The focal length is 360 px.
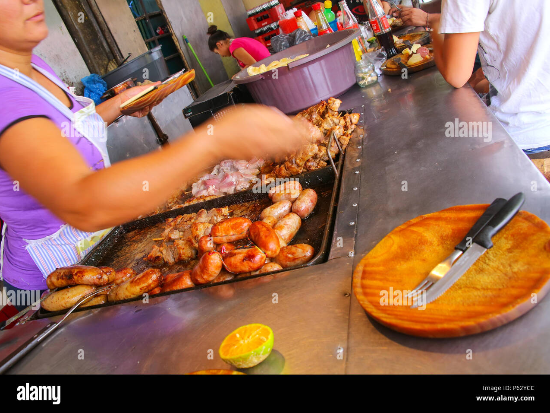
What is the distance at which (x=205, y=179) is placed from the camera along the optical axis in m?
3.27

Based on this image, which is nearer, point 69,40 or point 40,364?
point 40,364

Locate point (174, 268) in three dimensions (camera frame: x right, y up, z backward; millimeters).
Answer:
(-653, -403, -2333)

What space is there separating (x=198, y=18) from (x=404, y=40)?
895 centimetres

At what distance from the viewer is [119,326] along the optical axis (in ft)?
5.56

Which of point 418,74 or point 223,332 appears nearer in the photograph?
point 223,332

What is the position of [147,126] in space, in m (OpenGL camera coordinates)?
(-2.10, 1.32, -5.92)

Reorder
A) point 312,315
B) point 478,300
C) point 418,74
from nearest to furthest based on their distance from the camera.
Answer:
point 478,300
point 312,315
point 418,74

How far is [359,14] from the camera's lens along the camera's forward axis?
7259 mm

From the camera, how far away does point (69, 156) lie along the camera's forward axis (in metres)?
1.43

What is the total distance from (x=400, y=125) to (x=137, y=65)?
14.9 ft

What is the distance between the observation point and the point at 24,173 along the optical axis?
55.8 inches

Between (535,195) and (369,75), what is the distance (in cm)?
272

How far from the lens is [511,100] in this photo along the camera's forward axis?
2.43 meters

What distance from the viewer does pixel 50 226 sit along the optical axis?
99.0 inches

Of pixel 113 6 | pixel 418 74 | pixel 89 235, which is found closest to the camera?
pixel 89 235

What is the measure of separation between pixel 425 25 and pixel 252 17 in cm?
727

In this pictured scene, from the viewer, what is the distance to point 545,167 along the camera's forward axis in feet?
7.83

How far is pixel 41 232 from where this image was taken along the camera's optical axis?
98.5 inches

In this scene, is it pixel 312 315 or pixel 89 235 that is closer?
pixel 312 315

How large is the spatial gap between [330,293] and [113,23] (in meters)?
9.49

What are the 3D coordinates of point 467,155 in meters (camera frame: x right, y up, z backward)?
(1.03, 0.27, -1.92)
